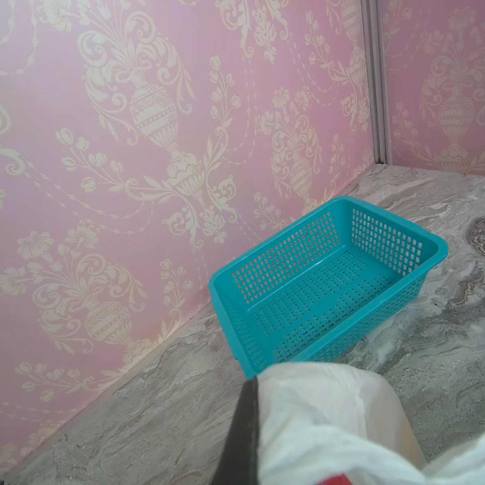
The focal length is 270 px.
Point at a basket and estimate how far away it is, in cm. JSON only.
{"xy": [304, 295], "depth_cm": 58.1}
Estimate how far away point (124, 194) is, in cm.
51.4
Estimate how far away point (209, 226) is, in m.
0.636
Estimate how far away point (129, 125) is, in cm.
48.7
